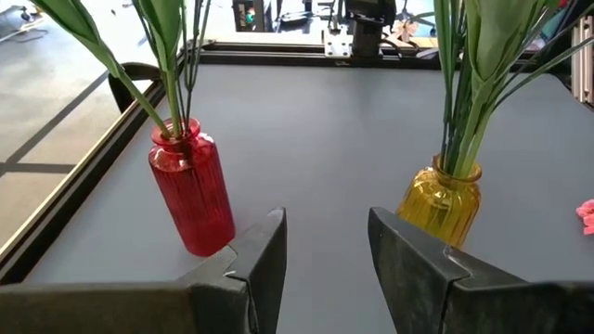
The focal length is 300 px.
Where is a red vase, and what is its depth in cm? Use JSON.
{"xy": [184, 161], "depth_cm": 22.1}
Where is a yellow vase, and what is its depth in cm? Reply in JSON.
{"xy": [440, 203], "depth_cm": 23.6}
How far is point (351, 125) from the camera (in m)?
0.457
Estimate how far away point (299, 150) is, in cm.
41.3
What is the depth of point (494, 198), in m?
0.352
